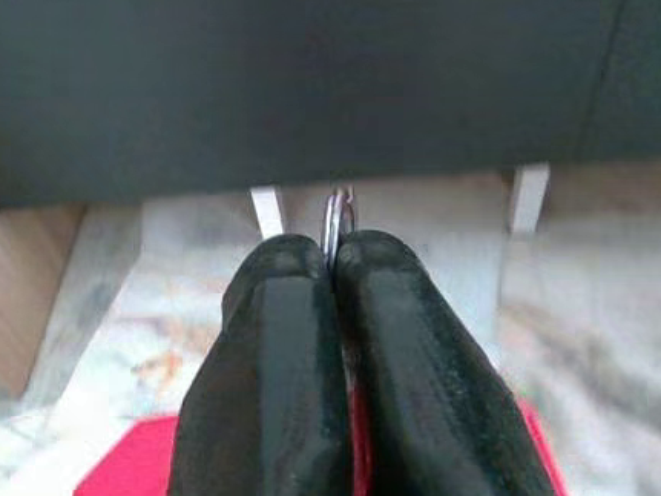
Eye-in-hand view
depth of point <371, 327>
68 mm
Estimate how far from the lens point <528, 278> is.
942 mm
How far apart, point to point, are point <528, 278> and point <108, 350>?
641 mm
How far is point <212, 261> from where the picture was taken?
1028 mm
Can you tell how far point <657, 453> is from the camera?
762 mm
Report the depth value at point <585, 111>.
736 mm
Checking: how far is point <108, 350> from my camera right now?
927 mm
